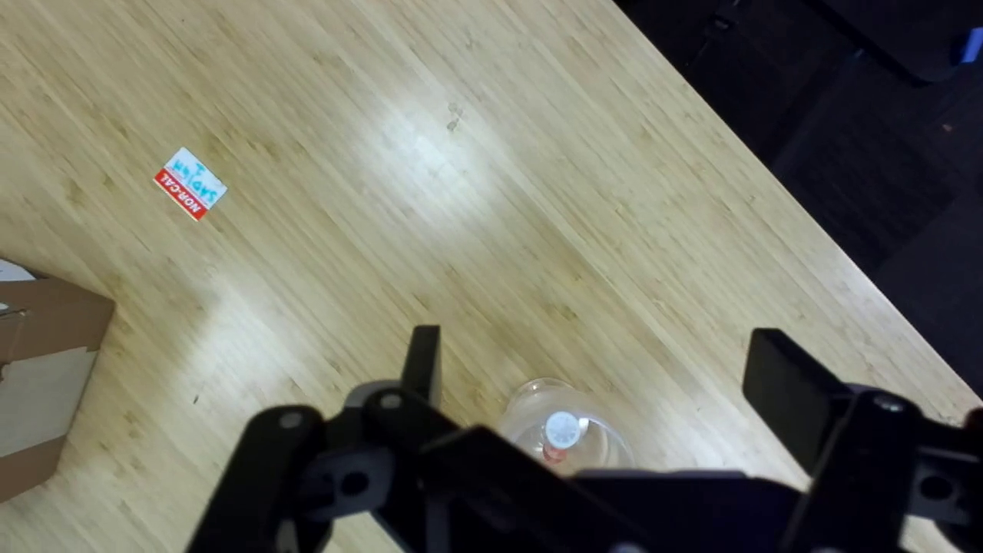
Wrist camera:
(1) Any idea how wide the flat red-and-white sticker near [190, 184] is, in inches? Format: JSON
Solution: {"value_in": 2.0}
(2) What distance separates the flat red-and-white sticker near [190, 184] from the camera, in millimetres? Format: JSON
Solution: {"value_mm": 457}
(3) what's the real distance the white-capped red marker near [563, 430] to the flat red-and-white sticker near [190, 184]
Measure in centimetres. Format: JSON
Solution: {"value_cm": 36.0}
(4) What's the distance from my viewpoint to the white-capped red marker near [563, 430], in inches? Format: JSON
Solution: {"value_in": 11.6}
